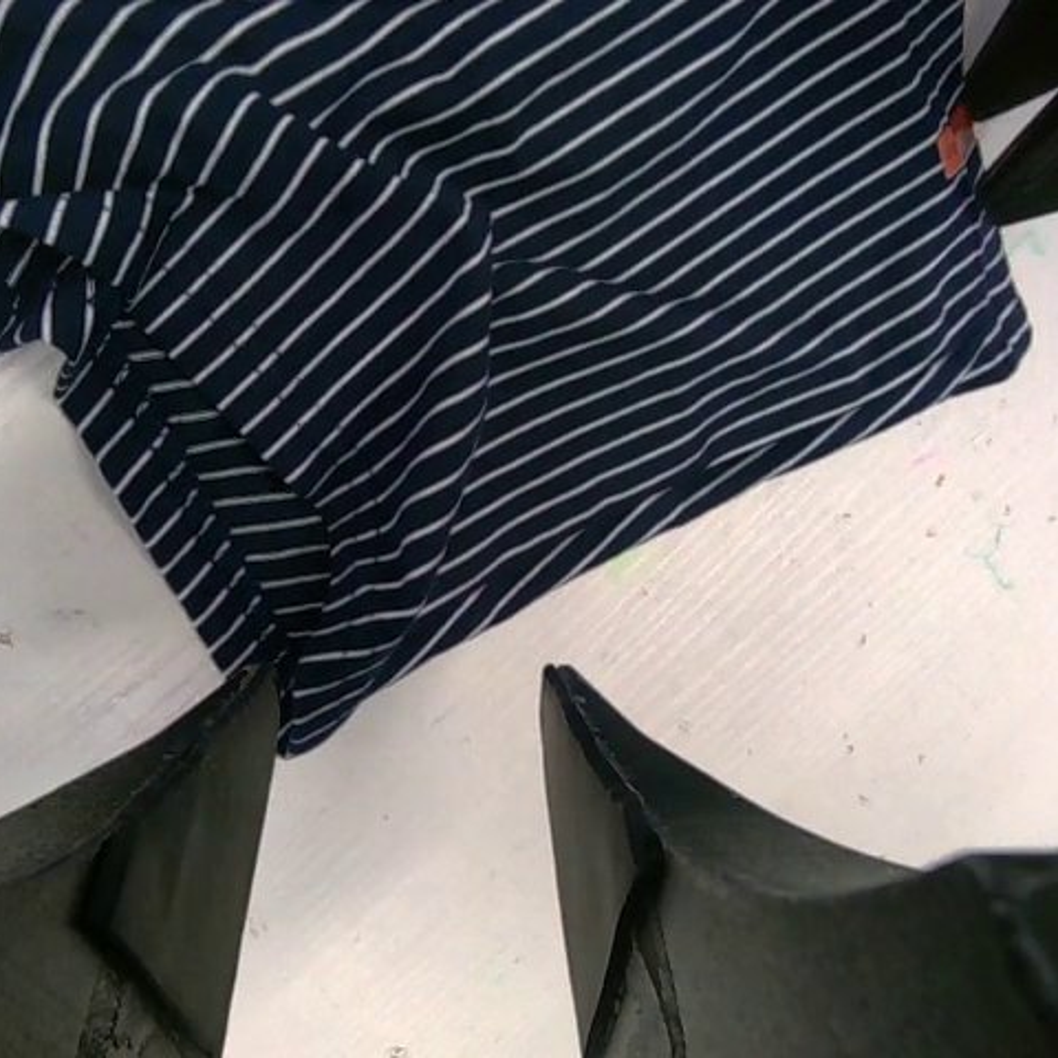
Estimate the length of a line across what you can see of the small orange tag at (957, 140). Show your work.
True size: about 1.3 cm
Edges: (943, 168), (969, 117)
Apparent size = sqrt((969 - 943)^2 + (168 - 117)^2) = 57 px
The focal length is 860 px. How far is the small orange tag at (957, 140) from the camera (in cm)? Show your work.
Depth = focal length * true size / apparent size = 860 * 1.3 / 57 = 19.6 cm
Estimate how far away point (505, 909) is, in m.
0.231
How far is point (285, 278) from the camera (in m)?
0.162
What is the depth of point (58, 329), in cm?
15.2
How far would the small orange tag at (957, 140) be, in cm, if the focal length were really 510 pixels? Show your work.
Depth = focal length * true size / apparent size = 510 * 1.3 / 57 = 11.6 cm
